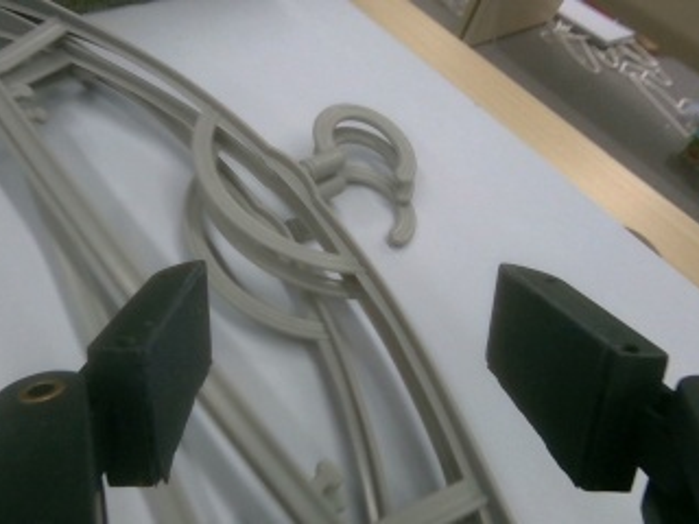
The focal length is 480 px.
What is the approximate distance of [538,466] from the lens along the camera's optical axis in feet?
0.72

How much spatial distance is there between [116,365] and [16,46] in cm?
28.3

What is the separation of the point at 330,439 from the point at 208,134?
0.519ft

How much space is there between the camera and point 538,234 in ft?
1.01

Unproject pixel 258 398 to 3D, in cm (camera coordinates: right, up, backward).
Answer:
(-4.0, -5.9, -20.3)

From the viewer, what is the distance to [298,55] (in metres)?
0.35

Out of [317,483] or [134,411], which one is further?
[317,483]

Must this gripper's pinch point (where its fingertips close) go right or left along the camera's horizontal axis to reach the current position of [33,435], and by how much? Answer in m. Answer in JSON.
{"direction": "left", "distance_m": 0.036}

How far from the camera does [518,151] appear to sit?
0.35 meters

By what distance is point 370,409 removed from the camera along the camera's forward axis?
0.21 meters

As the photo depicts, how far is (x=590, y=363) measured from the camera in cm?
7.5

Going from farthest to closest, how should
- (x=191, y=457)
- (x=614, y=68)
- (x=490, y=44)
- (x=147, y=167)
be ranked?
(x=614, y=68) → (x=490, y=44) → (x=147, y=167) → (x=191, y=457)

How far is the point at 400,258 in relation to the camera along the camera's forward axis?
26.8cm

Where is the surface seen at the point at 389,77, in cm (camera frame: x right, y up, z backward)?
(3.0, 14.1, -36.5)

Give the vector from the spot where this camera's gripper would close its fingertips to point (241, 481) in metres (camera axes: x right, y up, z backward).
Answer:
(-0.041, -0.080, -0.071)

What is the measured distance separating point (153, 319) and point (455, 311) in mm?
205

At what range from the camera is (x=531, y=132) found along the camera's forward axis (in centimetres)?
39.2

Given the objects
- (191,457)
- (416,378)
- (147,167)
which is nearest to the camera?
(191,457)

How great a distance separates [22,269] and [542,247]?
0.936 feet

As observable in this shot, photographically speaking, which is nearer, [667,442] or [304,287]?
[667,442]

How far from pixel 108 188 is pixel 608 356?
9.63 inches

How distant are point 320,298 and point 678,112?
2.21 metres

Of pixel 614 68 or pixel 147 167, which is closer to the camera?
pixel 147 167

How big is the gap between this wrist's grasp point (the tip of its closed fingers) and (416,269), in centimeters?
15.9

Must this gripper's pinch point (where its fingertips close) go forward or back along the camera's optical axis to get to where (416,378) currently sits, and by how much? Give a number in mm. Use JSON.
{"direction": "forward", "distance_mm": 96}

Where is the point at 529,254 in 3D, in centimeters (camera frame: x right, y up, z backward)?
(10.7, 0.5, -29.6)

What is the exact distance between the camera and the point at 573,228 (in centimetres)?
31.9
